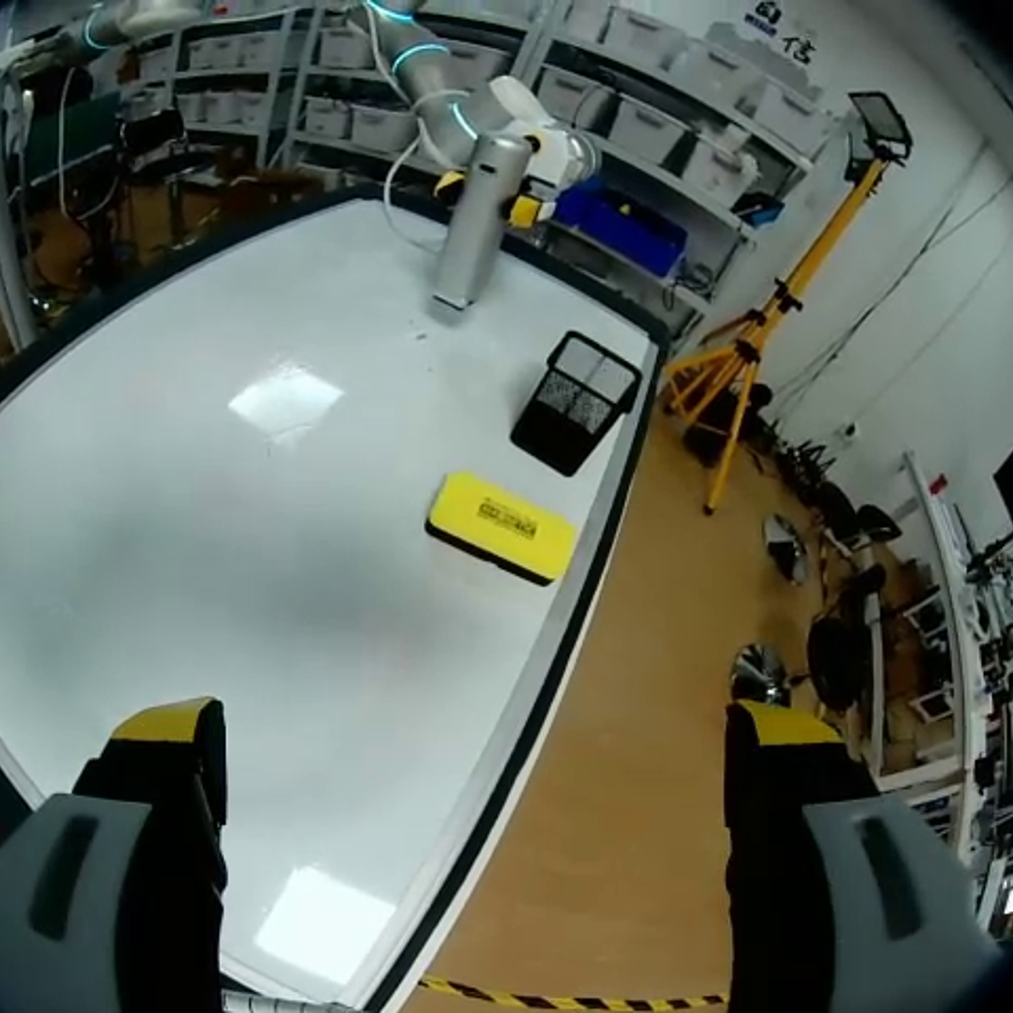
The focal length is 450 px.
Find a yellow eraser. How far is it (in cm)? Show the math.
Location: (475, 515)
Edges: (438, 499), (569, 558)
Size in pixels = sqrt((569 - 438)^2 + (558 - 499)^2) = 144 px
Actual size: about 10.8 cm
Distance from the camera = focal length * actual size / size in pixels = 450 * 10.8 / 144 = 33.8 cm
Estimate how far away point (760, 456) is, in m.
2.111
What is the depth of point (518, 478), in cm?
39.4
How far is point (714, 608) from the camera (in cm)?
143.6
